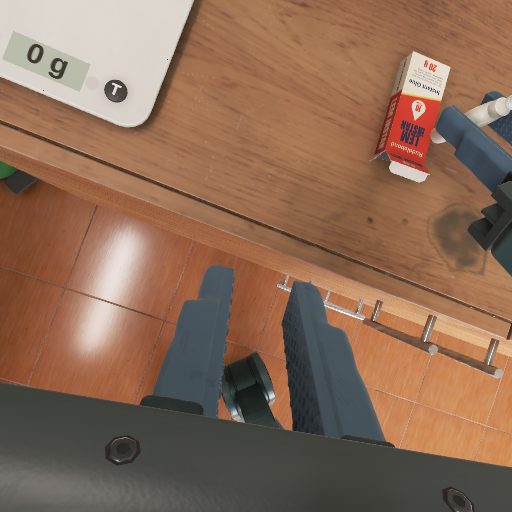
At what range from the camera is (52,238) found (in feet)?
3.646

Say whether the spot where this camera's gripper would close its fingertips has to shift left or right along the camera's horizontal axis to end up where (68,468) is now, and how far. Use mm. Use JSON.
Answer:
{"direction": "left", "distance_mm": 25}

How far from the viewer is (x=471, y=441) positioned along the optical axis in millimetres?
1378

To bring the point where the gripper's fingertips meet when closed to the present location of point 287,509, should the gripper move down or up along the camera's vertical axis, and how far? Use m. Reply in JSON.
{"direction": "down", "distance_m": 0.018}

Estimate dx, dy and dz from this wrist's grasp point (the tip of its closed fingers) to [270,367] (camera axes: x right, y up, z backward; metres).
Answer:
(0.045, -0.342, -1.085)

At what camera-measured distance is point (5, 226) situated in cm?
108.8

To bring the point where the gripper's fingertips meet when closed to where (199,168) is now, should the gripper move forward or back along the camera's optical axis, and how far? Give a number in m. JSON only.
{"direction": "forward", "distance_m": 0.192}

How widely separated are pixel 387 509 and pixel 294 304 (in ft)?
0.280

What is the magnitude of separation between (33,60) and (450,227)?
40.1cm

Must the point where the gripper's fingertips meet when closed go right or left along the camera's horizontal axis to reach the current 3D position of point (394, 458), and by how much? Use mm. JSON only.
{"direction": "right", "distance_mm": 22}

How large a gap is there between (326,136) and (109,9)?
0.211 meters

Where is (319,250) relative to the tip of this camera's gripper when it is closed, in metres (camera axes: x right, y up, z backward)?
(0.060, 0.021, -0.217)

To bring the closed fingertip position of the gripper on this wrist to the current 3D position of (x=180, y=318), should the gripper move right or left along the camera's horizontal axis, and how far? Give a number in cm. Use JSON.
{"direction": "left", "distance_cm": 2.2}

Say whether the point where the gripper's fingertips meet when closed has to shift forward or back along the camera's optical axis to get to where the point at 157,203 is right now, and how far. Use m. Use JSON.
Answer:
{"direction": "forward", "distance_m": 0.189}

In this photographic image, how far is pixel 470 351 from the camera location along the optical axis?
4.488 ft

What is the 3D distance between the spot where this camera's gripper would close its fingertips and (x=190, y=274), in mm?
1053

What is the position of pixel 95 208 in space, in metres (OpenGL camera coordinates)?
(-0.471, 0.139, -1.131)

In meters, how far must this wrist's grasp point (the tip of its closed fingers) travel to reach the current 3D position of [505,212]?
0.176

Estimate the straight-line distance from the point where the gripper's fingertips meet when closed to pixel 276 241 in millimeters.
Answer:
212

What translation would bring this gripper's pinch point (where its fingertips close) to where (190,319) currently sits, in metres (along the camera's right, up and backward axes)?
(-0.020, -0.002, 0.044)
